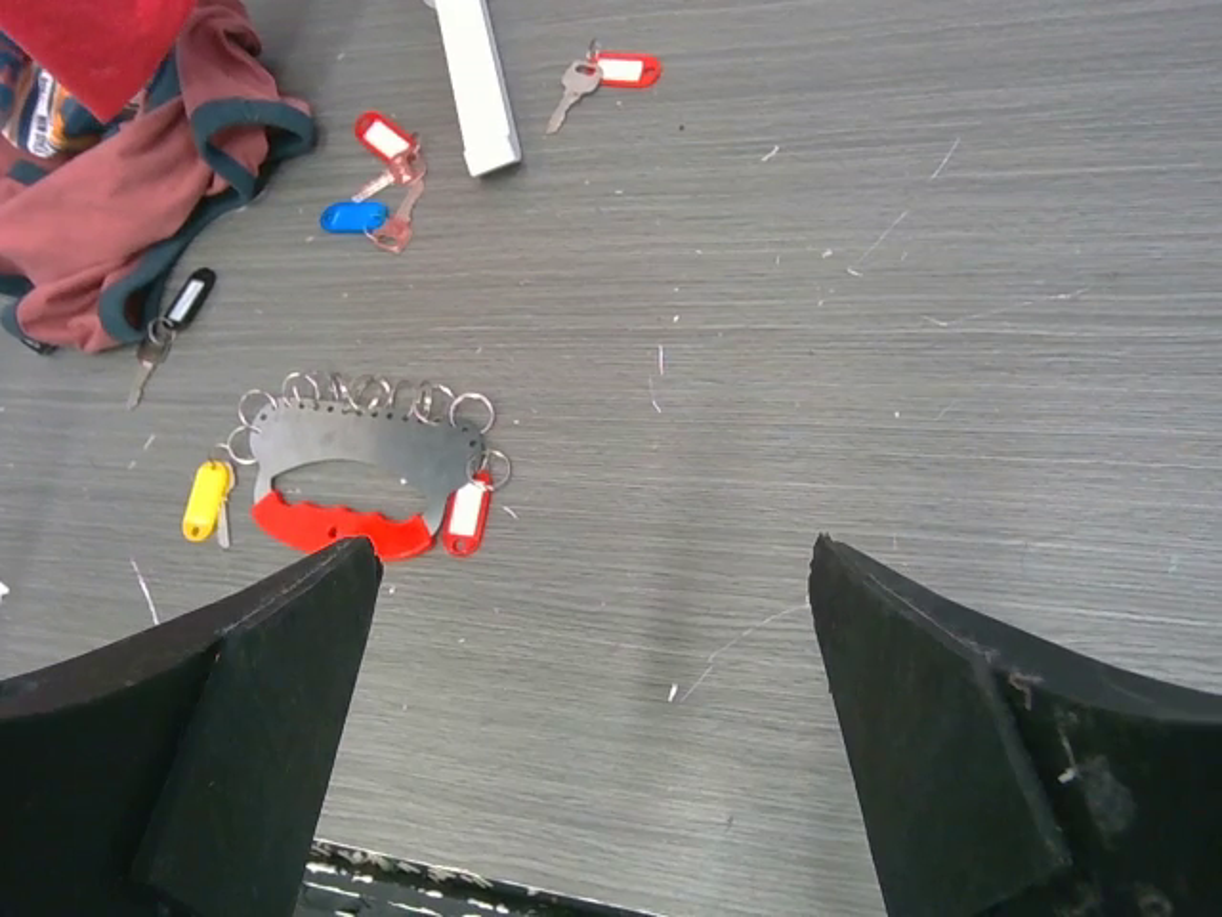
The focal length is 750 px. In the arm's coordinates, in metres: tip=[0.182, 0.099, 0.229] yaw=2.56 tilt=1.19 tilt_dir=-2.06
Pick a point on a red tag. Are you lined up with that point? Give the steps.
Red tag: pixel (379, 134)
Where the gripper would land if it went straight down: (704, 640)
Error right in the image ≈ -0.193 m
Error up in the image ≈ 0.321 m
Image right, in the arm's axes = (cos(yaw), sin(yaw)) = (cos(2.56), sin(2.56)) = (-0.836, 0.549)
Image up, in the arm's axes = (-sin(yaw), cos(yaw)) = (-0.549, -0.836)
Move = error right × image right + error up × image up = -0.193 × (-0.836, 0.549) + 0.321 × (-0.549, -0.836) = (-0.015, -0.374) m
New position = tip + move = (0.182, 0.099) + (-0.015, -0.374) = (0.167, -0.275) m
Length of the move = √((-0.015)² + (-0.374)²) = 0.374 m
Lined up (within 0.02 m)? 0.374 ≥ 0.02, so no
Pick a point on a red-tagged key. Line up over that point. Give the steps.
Red-tagged key: pixel (468, 507)
Where the gripper would land if it went straight down: (704, 640)
Error right in the image ≈ -0.121 m
Error up in the image ≈ 0.071 m
Image right, in the arm's axes = (cos(yaw), sin(yaw)) = (cos(2.56), sin(2.56)) = (-0.836, 0.549)
Image up, in the arm's axes = (-sin(yaw), cos(yaw)) = (-0.549, -0.836)
Move = error right × image right + error up × image up = -0.121 × (-0.836, 0.549) + 0.071 × (-0.549, -0.836) = (0.062, -0.126) m
New position = tip + move = (0.182, 0.099) + (0.062, -0.126) = (0.244, -0.027) m
Length of the move = √(0.062² + (-0.126)²) = 0.140 m
Lined up already (within 0.02 m)? 0.140 ≥ 0.02, so no
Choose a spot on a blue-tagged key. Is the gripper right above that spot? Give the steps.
Blue-tagged key: pixel (350, 218)
Where the gripper would land if it went straight down: (704, 640)
Error right in the image ≈ -0.209 m
Error up in the image ≈ 0.263 m
Image right, in the arm's axes = (cos(yaw), sin(yaw)) = (cos(2.56), sin(2.56)) = (-0.836, 0.549)
Image up, in the arm's axes = (-sin(yaw), cos(yaw)) = (-0.549, -0.836)
Move = error right × image right + error up × image up = -0.209 × (-0.836, 0.549) + 0.263 × (-0.549, -0.836) = (0.030, -0.335) m
New position = tip + move = (0.182, 0.099) + (0.030, -0.335) = (0.212, -0.236) m
Length of the move = √(0.030² + (-0.335)²) = 0.336 m
Lined up (within 0.02 m)? 0.336 ≥ 0.02, so no
